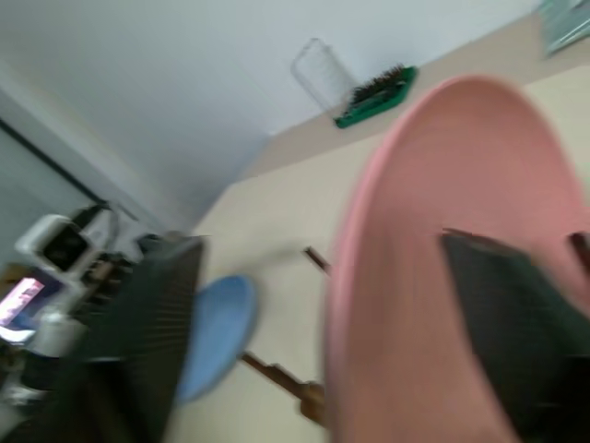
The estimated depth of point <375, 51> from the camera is 73 cm.
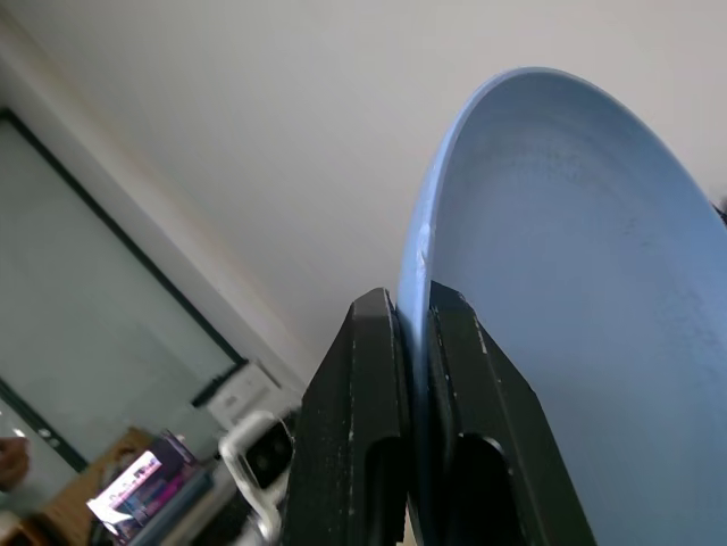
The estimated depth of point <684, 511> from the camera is 15 cm.
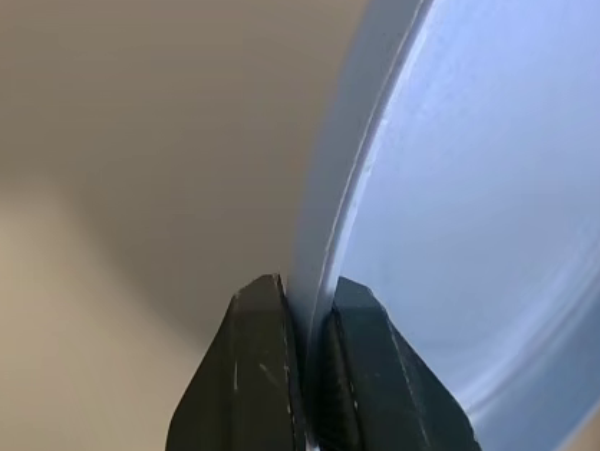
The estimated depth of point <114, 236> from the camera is 13 cm.
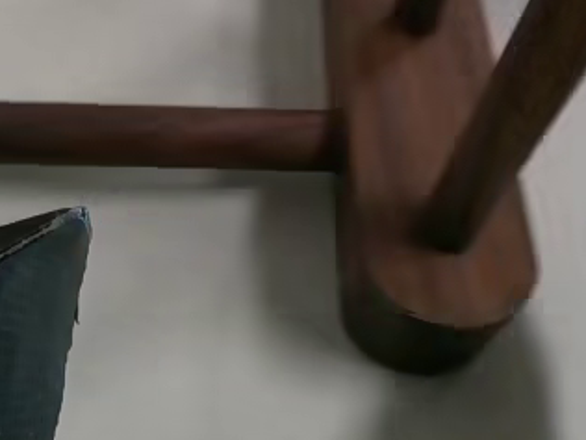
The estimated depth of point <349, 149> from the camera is 11 cm.
